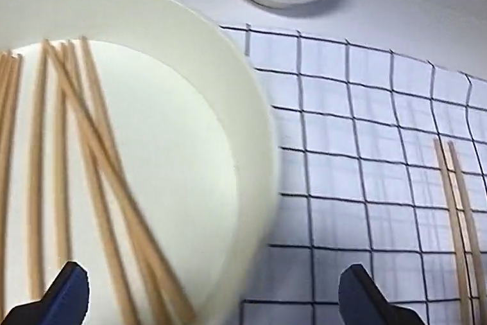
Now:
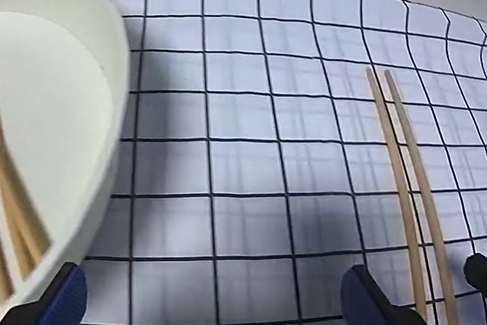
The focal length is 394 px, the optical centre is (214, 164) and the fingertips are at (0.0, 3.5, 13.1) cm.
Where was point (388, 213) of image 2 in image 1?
[446, 270]
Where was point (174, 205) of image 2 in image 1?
[278, 254]
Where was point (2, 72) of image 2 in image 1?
[115, 106]
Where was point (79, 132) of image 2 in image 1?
[202, 178]
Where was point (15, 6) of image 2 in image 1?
[124, 40]
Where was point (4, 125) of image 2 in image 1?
[122, 158]
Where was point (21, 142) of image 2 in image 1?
[141, 180]
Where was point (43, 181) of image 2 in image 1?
[169, 222]
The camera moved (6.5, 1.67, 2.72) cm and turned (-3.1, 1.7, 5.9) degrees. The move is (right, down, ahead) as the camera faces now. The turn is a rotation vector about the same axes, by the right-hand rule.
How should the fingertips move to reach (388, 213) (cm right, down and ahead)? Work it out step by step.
In image 1: (446, 270)
Lens distortion: too large to triangulate
Estimated depth ≈ 24.4 cm
Right of the camera ≈ 11.6 cm
Down from the camera ≈ 3.3 cm
From the fingertips = (right, down, depth) − fingertips = (11.6, 3.3, 24.4) − (0.0, 3.5, 13.1) = (11.6, -0.2, 11.3) cm
Would closing now pinch that exact spot? no
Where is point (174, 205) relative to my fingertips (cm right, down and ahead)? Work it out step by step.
In image 1: (278, 254)
Lens distortion: small
Without the rotation = (278, 254) rotated by (3.1, -1.7, -5.9) degrees = (273, 225)
Disparity in x = 273 − 174 = 99 px
Pixels from centre = 273 − 214 = 59 px
Depth = (focal length × move right − pixels from centre × move ahead) / disparity = (394 × 6.5 − 59 × 2.72) / 99 = (2561 − 160.48) / 99 = 2400.52 / 99 = 24.2 cm
Right of the camera = (x − centre x) × depth / focal length = (174 − 214) × 24.2 / 394 = -2.5 cm
Down from the camera = (y − centre y) × depth / focal length = (205 − 164) × 24.2 / 394 = 2.5 cm
From the fingertips = (right, down, depth) − fingertips = (-2.5, 2.5, 24.2) − (0.0, 3.5, 13.1) = (-2.5, -1.0, 11.1) cm
Would closing now pinch that exact spot? no
